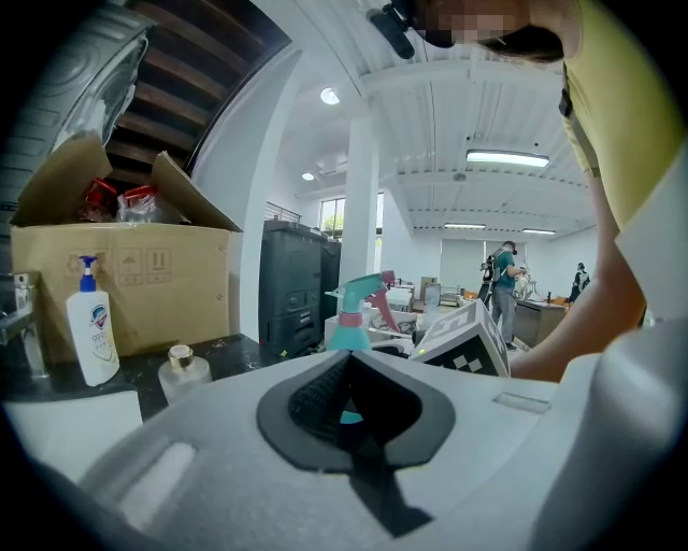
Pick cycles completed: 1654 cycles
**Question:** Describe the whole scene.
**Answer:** This is a wide, fisheye view of a bright indoor workspace with white walls and a white ceiling. A dark counter with an open cardboard box and bottles is on the left, and a person in a yellow top is close by on the right. Someone else is standing further back near some tables.

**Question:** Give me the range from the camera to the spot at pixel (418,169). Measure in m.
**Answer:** About 2.43 m.

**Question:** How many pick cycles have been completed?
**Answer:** 1654 pick cycles have been completed.

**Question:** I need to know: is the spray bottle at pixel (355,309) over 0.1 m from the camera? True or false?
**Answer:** True.

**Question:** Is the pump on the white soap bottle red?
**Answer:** No, the pump is blue.

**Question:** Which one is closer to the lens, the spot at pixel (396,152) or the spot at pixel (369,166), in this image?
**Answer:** The spot at pixel (369,166).

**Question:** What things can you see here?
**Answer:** There is an open cardboard box, a white pump bottle, a small bottle on a dark counter, a spray bottle, dark bins, ceiling lights and some people.

